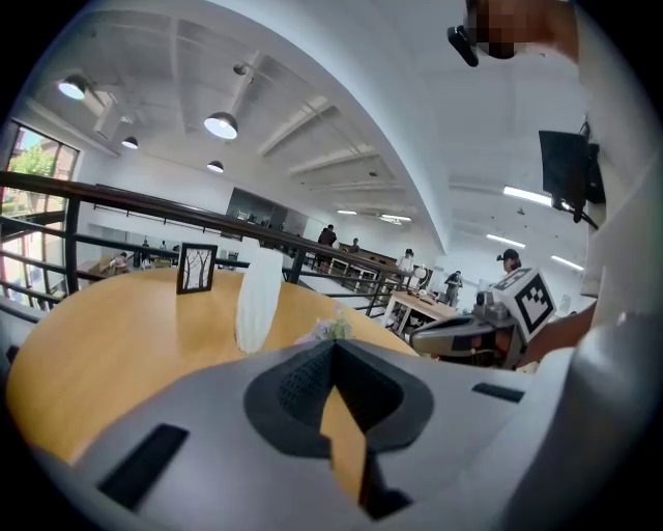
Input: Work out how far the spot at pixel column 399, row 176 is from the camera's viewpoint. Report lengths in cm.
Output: 152.1
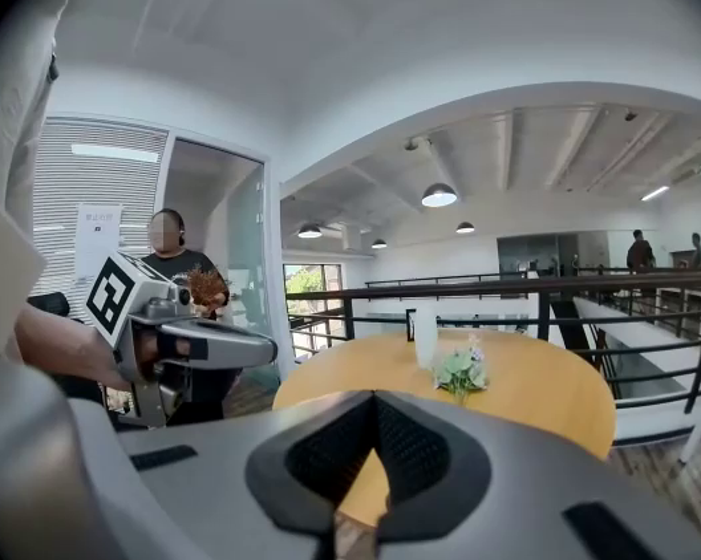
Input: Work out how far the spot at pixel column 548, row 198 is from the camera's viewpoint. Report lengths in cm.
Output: 370.2
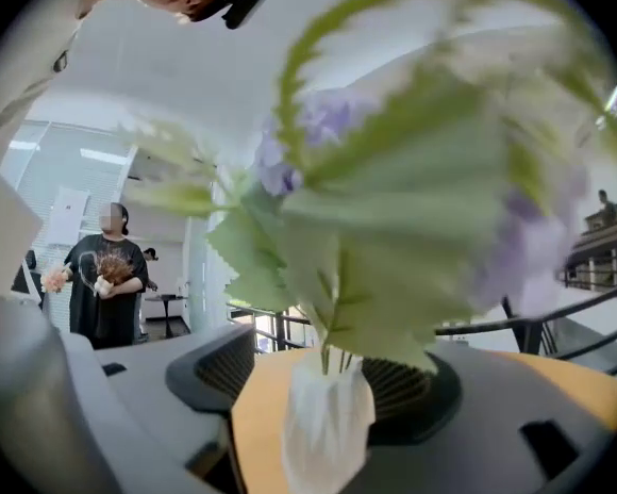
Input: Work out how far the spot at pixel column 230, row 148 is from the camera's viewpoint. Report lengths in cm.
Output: 150.5
